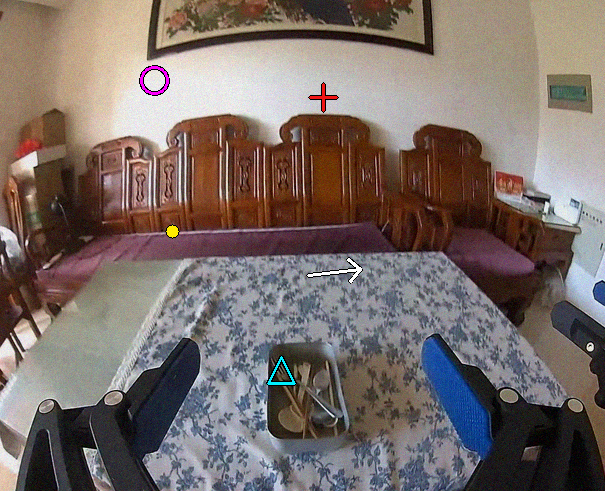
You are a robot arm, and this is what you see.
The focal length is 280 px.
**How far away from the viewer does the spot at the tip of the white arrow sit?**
Maybe 880 millimetres.

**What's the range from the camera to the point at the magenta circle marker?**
Estimated at 1353 millimetres.

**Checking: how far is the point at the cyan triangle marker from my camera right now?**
About 480 millimetres.

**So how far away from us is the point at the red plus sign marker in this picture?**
The depth is 1462 millimetres.

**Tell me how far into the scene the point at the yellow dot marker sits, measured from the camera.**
I'd say 1579 millimetres.

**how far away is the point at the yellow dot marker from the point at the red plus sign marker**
Approximately 1219 millimetres.

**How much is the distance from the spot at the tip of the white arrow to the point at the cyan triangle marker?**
Around 487 millimetres.

